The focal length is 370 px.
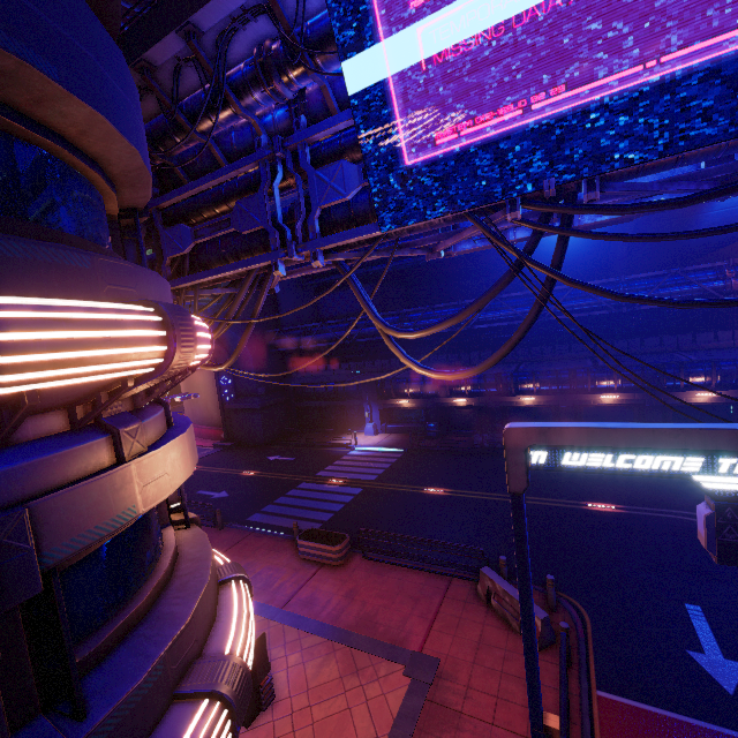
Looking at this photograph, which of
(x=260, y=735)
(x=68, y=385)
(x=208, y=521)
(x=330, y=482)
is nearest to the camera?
(x=68, y=385)

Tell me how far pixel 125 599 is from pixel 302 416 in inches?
1328

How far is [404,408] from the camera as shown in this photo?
32.8m

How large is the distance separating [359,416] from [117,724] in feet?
103

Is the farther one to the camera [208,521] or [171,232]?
[208,521]

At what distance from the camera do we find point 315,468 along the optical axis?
2673 cm

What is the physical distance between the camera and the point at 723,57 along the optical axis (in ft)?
14.3

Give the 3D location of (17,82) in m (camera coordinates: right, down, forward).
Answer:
(-3.46, -2.83, 3.64)

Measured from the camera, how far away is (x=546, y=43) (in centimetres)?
493

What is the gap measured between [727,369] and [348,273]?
26156 mm

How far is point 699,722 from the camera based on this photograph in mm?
7895

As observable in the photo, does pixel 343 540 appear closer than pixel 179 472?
No

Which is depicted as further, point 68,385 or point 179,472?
point 179,472

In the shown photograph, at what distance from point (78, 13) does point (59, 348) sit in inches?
163

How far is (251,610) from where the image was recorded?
6.28m

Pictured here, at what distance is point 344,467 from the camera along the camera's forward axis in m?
26.3

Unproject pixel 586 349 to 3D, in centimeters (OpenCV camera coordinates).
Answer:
(1488, -130, 2527)

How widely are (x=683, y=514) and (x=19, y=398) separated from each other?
21255 mm

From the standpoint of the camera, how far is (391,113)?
603cm

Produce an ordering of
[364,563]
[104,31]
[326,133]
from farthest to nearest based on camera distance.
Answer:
1. [364,563]
2. [326,133]
3. [104,31]

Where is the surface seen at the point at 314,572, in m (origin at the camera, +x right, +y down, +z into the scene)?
(-2.13, 7.90, 14.33)

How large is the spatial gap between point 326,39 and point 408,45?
2344mm

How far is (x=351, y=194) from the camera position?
23.8 ft
